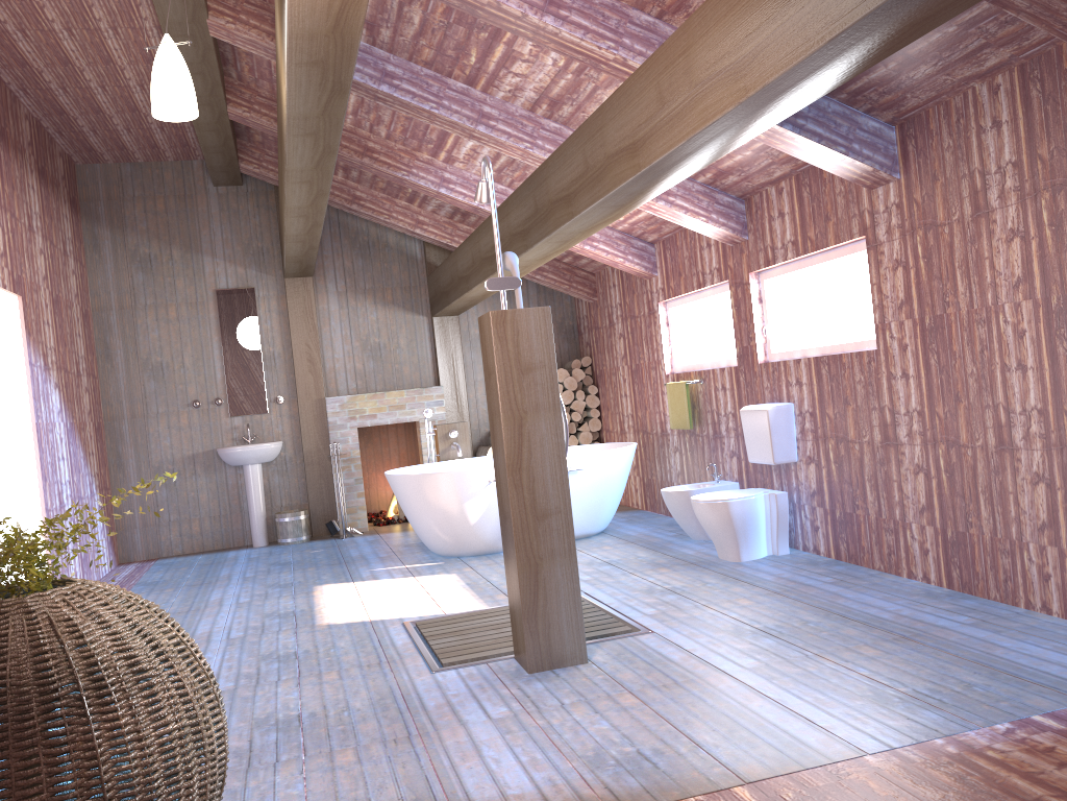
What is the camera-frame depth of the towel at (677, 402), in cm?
701.1
